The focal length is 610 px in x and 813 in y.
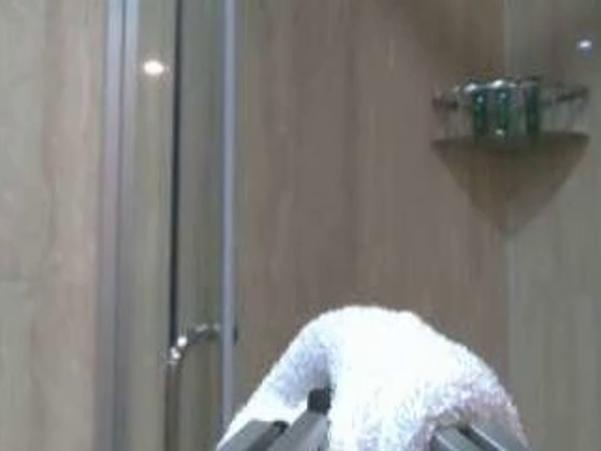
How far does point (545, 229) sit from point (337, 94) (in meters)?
0.485

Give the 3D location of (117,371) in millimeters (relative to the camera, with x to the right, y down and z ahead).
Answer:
(-287, 171, 975)

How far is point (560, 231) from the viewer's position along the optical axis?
47.82 inches

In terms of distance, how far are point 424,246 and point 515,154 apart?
0.268 meters

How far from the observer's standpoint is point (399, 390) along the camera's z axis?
17.0cm

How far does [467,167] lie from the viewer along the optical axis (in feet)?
4.322

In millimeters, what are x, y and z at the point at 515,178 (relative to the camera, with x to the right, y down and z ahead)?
(477, -79, 1324)

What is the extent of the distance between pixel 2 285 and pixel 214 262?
0.483 meters

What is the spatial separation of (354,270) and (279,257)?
0.159m

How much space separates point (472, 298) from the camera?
1.308 meters

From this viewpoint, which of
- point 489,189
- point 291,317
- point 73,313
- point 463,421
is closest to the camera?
point 463,421

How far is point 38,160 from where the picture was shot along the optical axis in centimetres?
97.5

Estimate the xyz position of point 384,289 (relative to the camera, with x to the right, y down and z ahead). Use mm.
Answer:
(171, 94, 1224)

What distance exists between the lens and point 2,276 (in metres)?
0.947

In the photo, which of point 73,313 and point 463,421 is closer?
point 463,421

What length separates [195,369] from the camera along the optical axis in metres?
0.622

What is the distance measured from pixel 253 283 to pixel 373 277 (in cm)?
25.6

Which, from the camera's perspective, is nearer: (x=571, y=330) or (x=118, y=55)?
(x=118, y=55)

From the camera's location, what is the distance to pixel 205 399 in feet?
2.040

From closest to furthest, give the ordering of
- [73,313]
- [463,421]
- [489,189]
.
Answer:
[463,421] < [73,313] < [489,189]

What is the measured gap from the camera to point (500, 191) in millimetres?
1343

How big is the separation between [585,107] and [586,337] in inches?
13.23

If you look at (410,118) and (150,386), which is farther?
(410,118)
